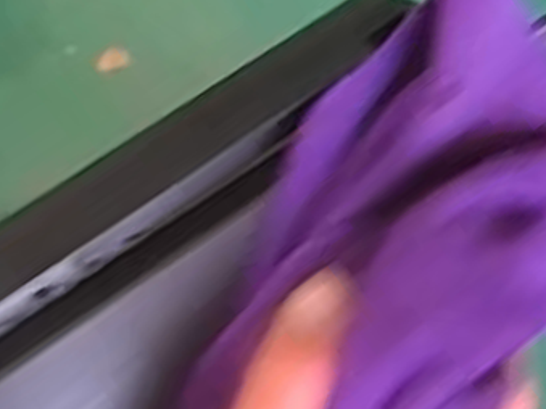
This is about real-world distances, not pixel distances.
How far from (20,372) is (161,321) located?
0.144 feet

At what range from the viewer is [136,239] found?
362 mm

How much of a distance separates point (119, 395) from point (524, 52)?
16.4cm

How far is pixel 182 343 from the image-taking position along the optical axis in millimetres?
351

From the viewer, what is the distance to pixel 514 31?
0.34 m

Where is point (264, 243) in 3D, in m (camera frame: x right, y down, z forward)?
(-0.002, 0.012, 0.346)

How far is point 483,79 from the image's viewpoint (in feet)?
1.07

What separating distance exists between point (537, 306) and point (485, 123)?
60 mm

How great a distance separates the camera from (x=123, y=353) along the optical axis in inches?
13.73

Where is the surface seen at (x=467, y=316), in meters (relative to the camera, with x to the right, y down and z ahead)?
(0.053, 0.030, 0.297)

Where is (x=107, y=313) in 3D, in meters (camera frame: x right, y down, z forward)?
(-0.050, 0.033, 0.346)

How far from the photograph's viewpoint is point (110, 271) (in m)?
0.36

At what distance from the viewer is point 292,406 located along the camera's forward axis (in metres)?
0.31

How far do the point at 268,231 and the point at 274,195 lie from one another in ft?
0.04

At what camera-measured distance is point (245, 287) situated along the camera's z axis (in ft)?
1.14

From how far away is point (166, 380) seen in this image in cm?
35.1
